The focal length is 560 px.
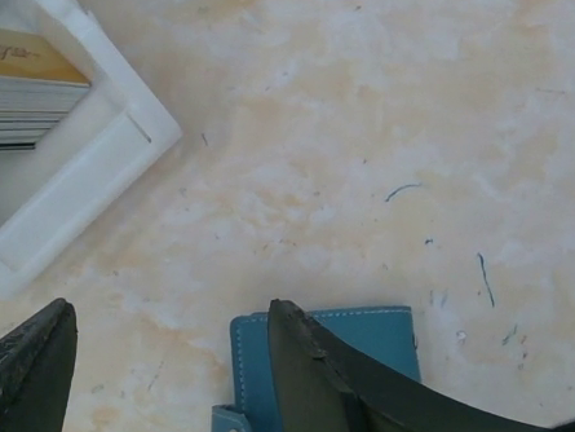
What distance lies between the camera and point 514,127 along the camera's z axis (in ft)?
0.96

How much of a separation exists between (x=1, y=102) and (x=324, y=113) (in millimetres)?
164

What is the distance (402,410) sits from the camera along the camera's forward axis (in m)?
0.08

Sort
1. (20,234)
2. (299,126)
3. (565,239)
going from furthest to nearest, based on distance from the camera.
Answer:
(299,126), (565,239), (20,234)

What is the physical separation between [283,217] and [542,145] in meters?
0.12

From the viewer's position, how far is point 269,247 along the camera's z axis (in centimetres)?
27.8

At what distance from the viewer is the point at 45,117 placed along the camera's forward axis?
29.0 centimetres

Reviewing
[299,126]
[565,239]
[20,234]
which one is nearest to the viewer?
[20,234]

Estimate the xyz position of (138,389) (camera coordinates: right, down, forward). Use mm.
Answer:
(-71, 84, 259)

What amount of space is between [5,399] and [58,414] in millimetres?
40

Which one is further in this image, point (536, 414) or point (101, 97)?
point (101, 97)

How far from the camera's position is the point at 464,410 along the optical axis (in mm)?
83

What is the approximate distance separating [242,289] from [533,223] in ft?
0.45

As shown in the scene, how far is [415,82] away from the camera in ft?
0.99

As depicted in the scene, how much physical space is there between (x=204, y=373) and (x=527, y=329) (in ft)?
0.47

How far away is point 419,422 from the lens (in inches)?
2.86

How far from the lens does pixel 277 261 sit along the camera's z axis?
27.6 cm

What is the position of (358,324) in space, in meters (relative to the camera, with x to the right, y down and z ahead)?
(0.029, 0.046, 0.247)

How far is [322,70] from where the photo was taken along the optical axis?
307 millimetres

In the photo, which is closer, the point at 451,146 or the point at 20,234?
the point at 20,234

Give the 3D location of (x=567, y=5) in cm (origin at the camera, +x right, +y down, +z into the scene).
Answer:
(13.8, -10.5, 31.1)

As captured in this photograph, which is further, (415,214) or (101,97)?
(101,97)

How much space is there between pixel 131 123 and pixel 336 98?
0.11 m
